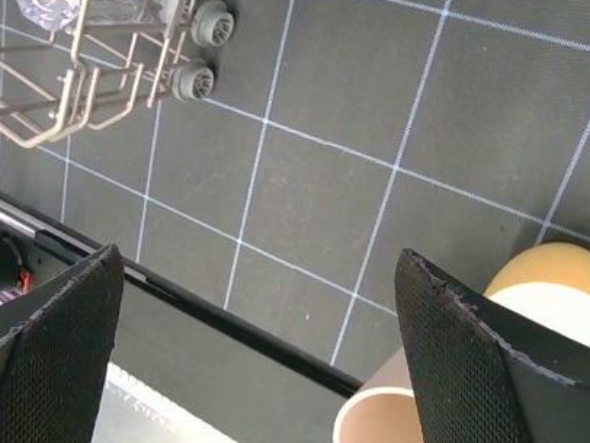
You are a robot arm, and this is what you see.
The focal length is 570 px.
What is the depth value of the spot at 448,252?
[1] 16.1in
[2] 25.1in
[1] 16.1in
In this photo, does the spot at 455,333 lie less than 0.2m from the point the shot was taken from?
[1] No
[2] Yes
[2] Yes
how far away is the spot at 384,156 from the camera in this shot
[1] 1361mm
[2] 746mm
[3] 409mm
[3] 409mm
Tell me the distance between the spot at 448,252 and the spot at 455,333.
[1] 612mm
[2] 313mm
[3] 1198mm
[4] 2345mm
[2] 313mm
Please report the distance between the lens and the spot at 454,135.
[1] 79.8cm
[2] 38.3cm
[2] 38.3cm
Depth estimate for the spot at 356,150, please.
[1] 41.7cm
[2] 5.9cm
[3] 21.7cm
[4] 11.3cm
[1] 41.7cm
